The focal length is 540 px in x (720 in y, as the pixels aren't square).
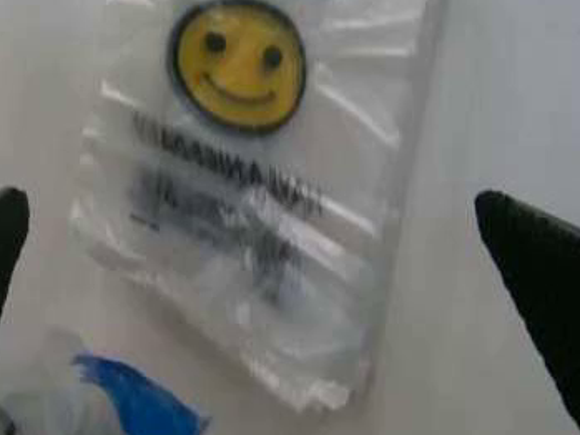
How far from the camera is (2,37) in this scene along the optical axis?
2.095 feet

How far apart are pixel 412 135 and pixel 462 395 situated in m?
0.16

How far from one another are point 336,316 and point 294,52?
16.7cm

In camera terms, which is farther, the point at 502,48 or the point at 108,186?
the point at 108,186

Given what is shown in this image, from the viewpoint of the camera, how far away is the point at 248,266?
18.96 inches

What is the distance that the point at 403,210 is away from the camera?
45.1cm

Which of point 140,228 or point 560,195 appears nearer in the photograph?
point 560,195

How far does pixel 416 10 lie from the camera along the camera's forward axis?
0.40 m

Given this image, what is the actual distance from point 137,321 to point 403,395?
0.29 m

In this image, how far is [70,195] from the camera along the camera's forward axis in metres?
0.62

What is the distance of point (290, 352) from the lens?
0.46 m

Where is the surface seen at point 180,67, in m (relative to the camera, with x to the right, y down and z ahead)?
(-0.102, -0.105, 0.491)

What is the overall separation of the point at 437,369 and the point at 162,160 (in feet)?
0.92

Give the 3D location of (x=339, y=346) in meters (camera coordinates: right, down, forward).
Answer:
(0.037, 0.076, 0.443)

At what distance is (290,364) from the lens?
458mm

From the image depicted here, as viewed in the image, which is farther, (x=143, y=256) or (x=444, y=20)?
(x=143, y=256)

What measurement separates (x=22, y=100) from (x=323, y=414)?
46.0 centimetres

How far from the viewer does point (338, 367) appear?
442 mm

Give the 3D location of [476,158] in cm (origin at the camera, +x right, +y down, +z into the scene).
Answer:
(13.8, -3.4, 43.6)

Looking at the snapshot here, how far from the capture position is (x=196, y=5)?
18.83 inches

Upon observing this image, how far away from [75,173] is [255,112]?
0.863ft
